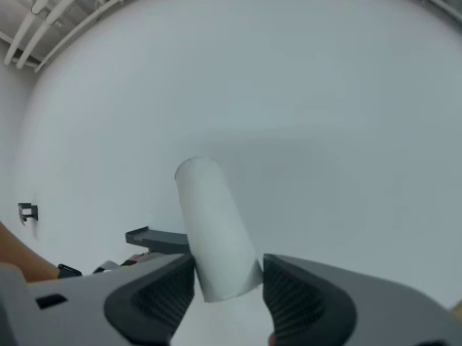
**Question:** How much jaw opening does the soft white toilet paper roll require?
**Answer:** I'd estimate 4.2 cm.

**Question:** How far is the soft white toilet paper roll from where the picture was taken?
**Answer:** The camera is 9.4 cm from the soft white toilet paper roll.

